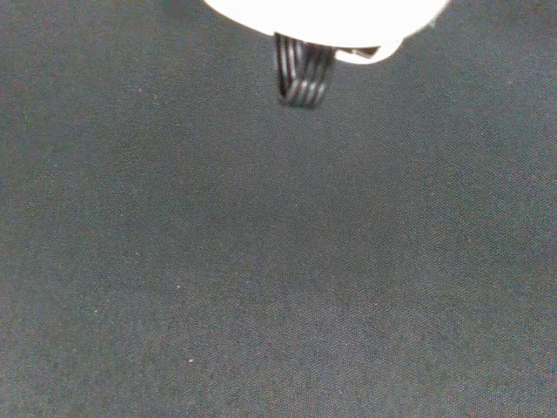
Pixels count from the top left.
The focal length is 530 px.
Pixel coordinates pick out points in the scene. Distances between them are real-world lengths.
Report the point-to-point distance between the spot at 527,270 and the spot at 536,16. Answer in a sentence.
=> distance from the spot at 527,270 to the spot at 536,16 is roughly 9.7 cm
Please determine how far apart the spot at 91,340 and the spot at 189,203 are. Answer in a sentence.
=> The spot at 91,340 and the spot at 189,203 are 6.7 cm apart.
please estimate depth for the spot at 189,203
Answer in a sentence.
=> The picture puts the spot at 189,203 at a depth of 21.6 cm.
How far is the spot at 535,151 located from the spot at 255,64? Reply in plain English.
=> Straight-line distance, the spot at 535,151 to the spot at 255,64: 11.4 cm.
